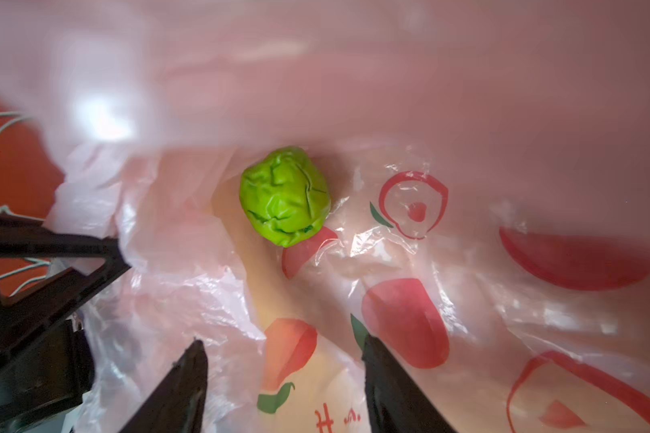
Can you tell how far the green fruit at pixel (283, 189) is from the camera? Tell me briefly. About 0.18 m from the camera.
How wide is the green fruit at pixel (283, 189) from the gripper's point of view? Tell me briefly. Looks like 0.06 m.
